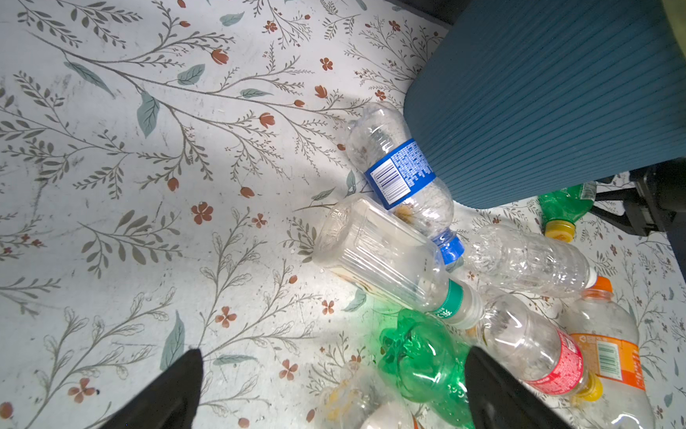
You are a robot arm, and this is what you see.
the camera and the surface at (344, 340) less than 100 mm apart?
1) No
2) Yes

1

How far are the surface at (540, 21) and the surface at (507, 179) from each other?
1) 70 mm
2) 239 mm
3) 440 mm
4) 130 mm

4

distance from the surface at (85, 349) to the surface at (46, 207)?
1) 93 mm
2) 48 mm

1

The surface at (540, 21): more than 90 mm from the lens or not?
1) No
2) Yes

2

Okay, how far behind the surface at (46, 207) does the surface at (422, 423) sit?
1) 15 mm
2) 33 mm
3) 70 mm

3

